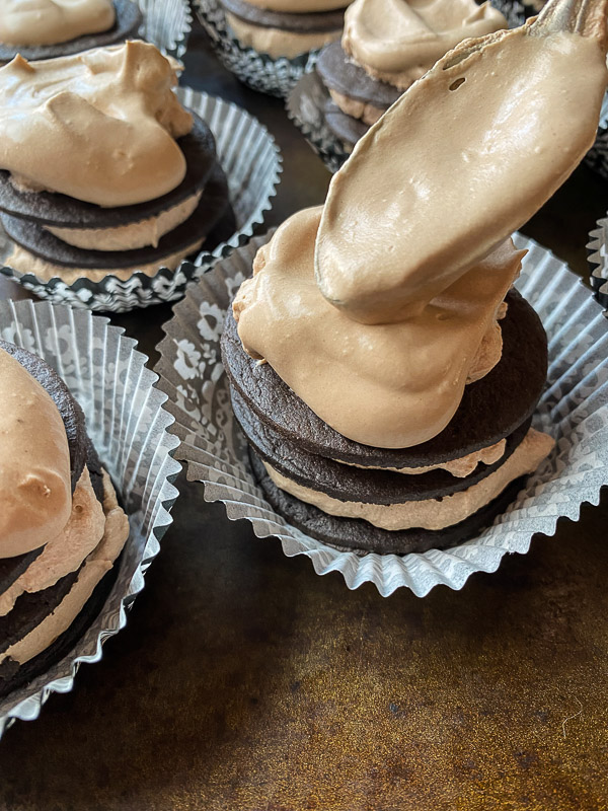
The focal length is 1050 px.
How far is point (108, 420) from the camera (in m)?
0.212
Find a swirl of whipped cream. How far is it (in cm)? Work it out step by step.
Pixel: (367, 357)
Endpoints: (233, 308), (488, 369)
Size in pixels = √((488 - 233)² + (369 - 308)²) = 262 px
Actual size ≈ 4.3 cm
Distance = focal length · actual size / size in pixels = 1050 · 4.3 / 262 = 17.2 cm
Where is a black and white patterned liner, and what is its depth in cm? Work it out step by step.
Pixel: (315, 121)
Endpoints: (299, 81), (336, 170)
Size in pixels = √((336 - 299)² + (170 - 81)²) = 96 px
Actual size ≈ 2.4 cm
Distance = focal length · actual size / size in pixels = 1050 · 2.4 / 96 = 26.2 cm
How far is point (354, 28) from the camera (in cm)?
24.6
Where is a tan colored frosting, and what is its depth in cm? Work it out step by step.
Pixel: (429, 506)
Endpoints: (277, 486), (548, 453)
Size in pixels = √((548 - 277)² + (486 - 453)²) = 273 px
Actual size ≈ 5.1 cm
Distance = focal length · actual size / size in pixels = 1050 · 5.1 / 273 = 19.6 cm
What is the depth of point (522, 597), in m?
0.196
